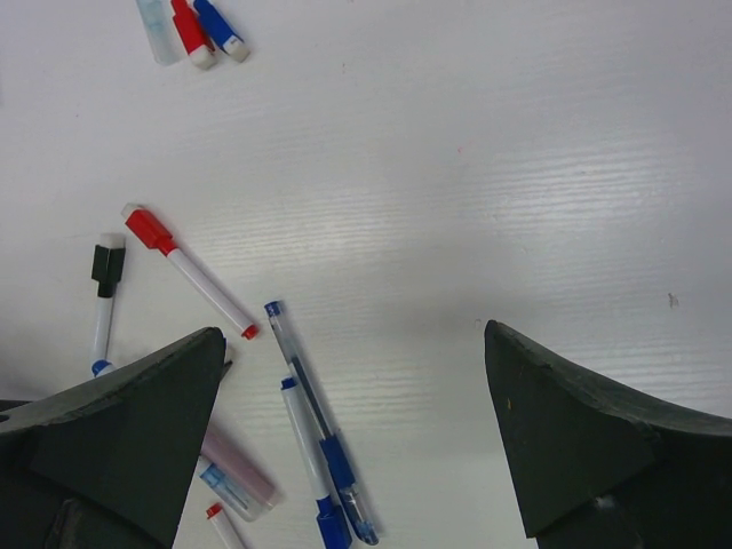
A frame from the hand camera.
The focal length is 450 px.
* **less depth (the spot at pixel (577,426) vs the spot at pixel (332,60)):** the spot at pixel (577,426)
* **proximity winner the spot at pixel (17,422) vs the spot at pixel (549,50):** the spot at pixel (17,422)
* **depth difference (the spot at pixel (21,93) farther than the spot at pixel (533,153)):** 72 millimeters
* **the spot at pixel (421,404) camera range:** 247 millimeters
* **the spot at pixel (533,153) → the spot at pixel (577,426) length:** 171 millimeters
